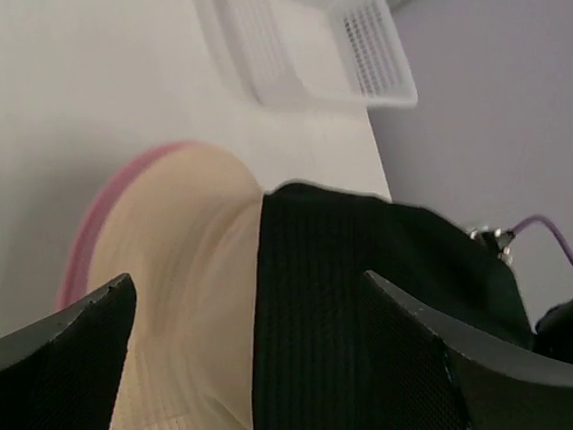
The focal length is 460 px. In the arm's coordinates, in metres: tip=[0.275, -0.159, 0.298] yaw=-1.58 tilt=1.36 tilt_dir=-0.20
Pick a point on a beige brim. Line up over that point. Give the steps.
Beige brim: pixel (181, 231)
Spot straight below the gripper: (4, 356)
Offset right in the image ≈ 0.060 m
Offset up in the image ≈ 0.074 m
Image right, in the arm's axes = (cos(yaw), sin(yaw)) = (cos(-1.58), sin(-1.58)) = (-0.009, -1.000)
Image up, in the arm's axes = (-sin(yaw), cos(yaw)) = (1.000, -0.009)
Move = offset right * image right + offset up * image up = 0.060 * (-0.009, -1.000) + 0.074 * (1.000, -0.009) = (0.073, -0.061) m
New position = tip + move = (0.275, -0.159) + (0.073, -0.061) = (0.348, -0.220) m
Length of the move = sqrt(0.073^2 + (-0.061)^2) = 0.095 m
Lined up before the move (within 0.02 m)? 0.095 >= 0.02, so no
